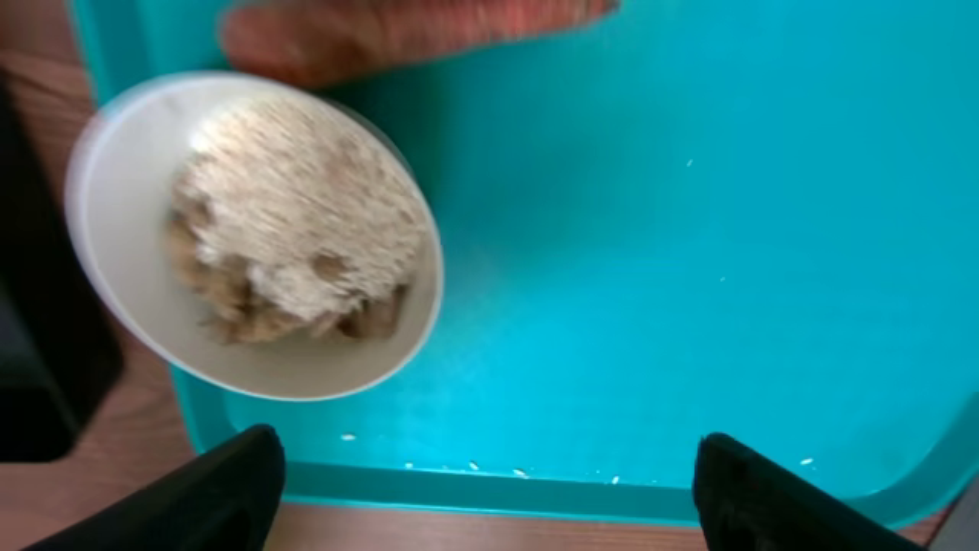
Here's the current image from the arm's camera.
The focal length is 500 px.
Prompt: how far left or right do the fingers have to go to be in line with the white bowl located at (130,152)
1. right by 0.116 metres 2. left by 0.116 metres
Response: 2

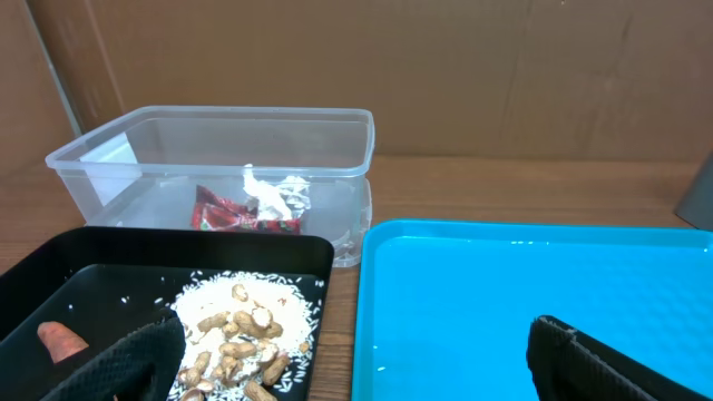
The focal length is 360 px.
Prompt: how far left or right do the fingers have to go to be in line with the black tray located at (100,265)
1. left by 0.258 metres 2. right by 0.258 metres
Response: 1

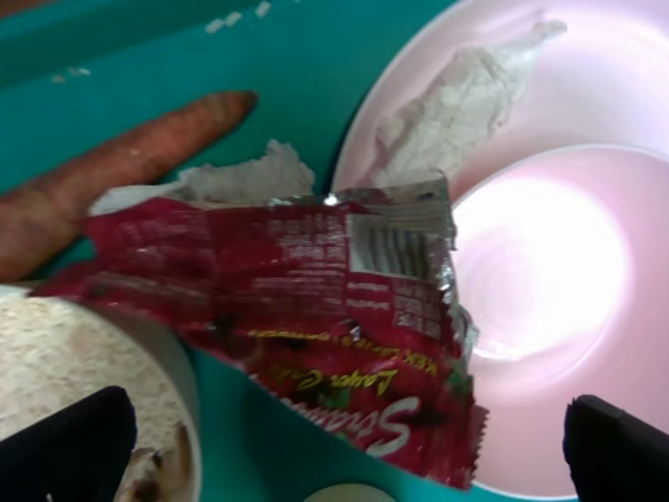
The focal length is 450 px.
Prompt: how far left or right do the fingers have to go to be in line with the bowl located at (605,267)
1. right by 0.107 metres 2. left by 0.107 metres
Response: 1

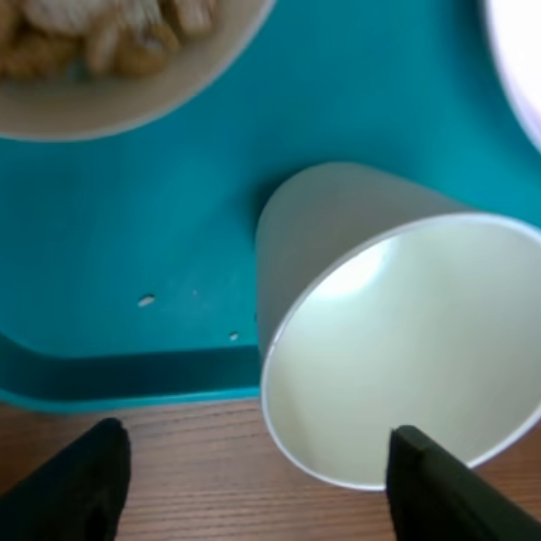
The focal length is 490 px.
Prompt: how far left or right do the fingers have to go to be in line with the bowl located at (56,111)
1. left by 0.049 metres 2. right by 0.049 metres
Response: 1

